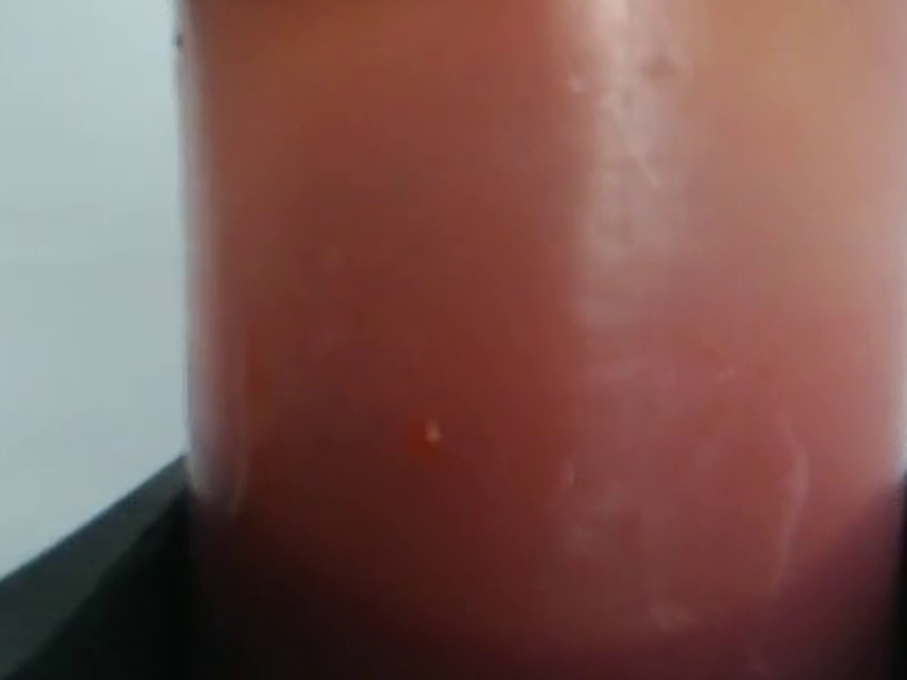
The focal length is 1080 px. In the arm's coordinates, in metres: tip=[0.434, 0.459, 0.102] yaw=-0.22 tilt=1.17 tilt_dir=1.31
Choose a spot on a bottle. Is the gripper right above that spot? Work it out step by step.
Bottle: pixel (553, 291)
Spot straight below the gripper: (544, 573)
Gap right in the image ≈ -0.007 m
Gap up in the image ≈ -0.013 m, after correcting for the viewing angle (in raw pixels, the point is above the landing spot)
Image right, in the arm's axes = (cos(yaw), sin(yaw)) = (cos(-0.22), sin(-0.22)) = (0.976, -0.218)
Image up, in the arm's axes = (-sin(yaw), cos(yaw)) = (0.218, 0.976)
Move = gap right · image right + gap up · image up = -0.007 · (0.976, -0.218) + (-0.013) · (0.218, 0.976) = (-0.010, -0.011) m
Target = tip + move = (0.434, 0.459) + (-0.010, -0.011) = (0.424, 0.448) m
Distance to move = √((-0.010)² + (-0.011)²) = 0.015 m
Lined up (within 0.02 m)? 0.015 < 0.02, so yes
